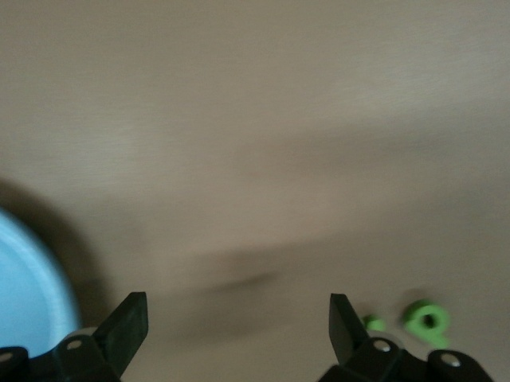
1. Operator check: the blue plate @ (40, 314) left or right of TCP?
left
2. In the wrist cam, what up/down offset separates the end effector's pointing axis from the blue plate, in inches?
0.9 down
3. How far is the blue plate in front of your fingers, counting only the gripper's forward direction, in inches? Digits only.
1.6
